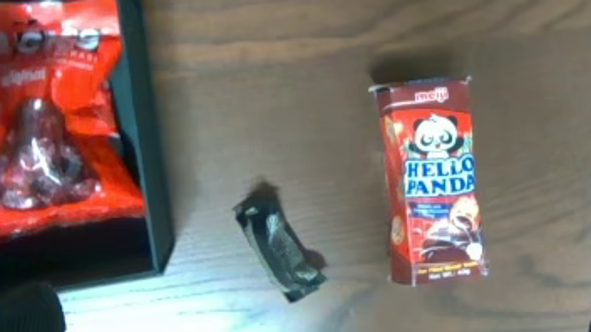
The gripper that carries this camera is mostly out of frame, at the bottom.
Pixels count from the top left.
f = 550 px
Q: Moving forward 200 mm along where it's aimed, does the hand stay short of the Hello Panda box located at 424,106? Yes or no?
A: yes
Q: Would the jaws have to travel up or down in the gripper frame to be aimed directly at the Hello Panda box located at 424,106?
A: down
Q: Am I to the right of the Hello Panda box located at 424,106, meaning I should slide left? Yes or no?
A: no
